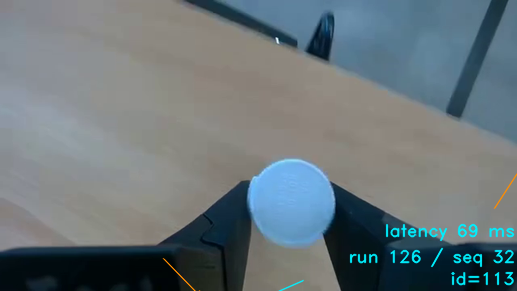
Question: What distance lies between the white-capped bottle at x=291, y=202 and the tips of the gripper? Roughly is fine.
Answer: About 3 centimeters straight-line.

